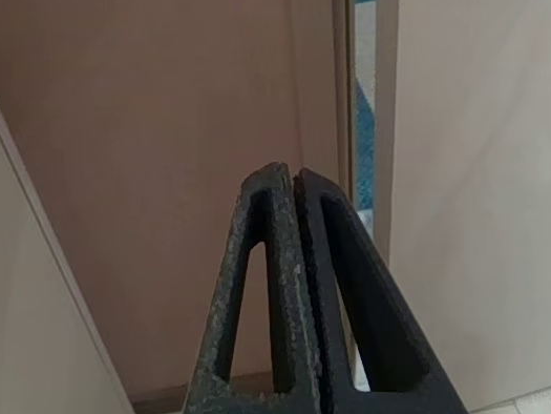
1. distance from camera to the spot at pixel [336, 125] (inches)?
25.5 inches.
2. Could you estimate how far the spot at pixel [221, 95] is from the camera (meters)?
0.673 meters.
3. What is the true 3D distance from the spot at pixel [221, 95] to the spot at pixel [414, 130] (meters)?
0.210 meters.
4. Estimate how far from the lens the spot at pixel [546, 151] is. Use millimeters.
587 millimeters.
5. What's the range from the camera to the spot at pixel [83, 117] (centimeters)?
65.4 centimeters.
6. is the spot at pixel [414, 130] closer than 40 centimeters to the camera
No.
